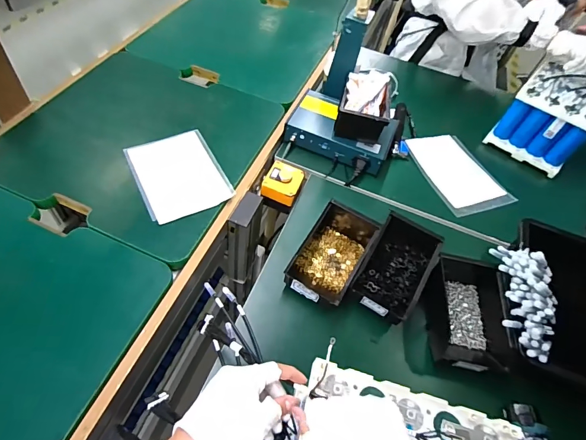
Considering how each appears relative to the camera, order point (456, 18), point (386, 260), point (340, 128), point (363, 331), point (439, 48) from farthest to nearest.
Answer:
point (439, 48) > point (456, 18) > point (340, 128) > point (386, 260) > point (363, 331)

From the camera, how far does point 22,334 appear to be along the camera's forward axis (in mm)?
595

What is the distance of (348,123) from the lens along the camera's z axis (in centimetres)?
79.6

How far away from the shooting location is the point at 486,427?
42.6cm

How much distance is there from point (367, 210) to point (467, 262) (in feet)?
0.661

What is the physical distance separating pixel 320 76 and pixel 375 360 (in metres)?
0.698

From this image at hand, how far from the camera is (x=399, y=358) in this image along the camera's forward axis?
60.2cm

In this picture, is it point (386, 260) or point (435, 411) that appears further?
point (386, 260)

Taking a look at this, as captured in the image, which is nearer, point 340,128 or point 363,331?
point 363,331

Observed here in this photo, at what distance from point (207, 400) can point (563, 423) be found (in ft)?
1.709

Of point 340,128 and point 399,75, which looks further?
point 399,75

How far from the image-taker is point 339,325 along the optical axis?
2.019 ft

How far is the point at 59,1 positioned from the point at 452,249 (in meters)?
2.676

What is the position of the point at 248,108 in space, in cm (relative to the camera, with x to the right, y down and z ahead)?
(-10.3, -25.4, 82.4)

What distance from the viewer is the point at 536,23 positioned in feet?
2.799

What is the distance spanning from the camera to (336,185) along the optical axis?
2.612ft

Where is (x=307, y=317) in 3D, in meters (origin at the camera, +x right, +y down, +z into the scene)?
(0.024, 0.165, 0.621)

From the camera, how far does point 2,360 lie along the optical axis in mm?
571

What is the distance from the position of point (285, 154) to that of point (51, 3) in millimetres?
2282

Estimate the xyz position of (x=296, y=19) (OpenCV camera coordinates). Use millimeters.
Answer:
(12, -899, 1639)

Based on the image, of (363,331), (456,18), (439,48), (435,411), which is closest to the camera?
(435,411)

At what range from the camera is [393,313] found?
60.2cm

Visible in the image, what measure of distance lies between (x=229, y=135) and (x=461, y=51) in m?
0.741
